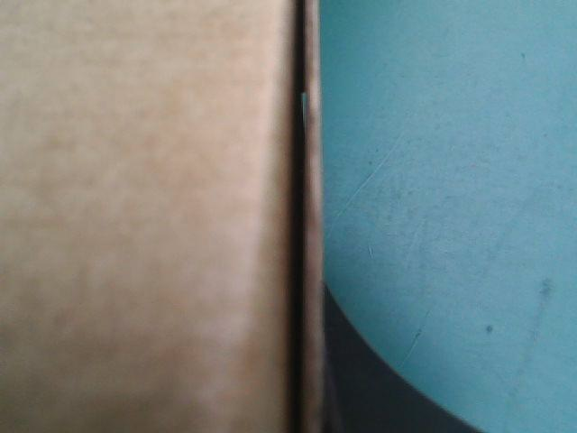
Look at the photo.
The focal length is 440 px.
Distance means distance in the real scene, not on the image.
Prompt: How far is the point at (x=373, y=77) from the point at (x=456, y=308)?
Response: 15.6 centimeters

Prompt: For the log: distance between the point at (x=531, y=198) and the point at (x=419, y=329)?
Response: 9.9 centimeters

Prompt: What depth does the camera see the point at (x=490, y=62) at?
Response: 28.6 centimeters

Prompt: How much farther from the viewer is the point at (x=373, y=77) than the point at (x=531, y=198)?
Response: 4.4 centimeters

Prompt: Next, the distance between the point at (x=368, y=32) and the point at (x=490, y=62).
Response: 8.3 centimeters

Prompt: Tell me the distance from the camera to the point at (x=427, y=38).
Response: 30.1 centimeters

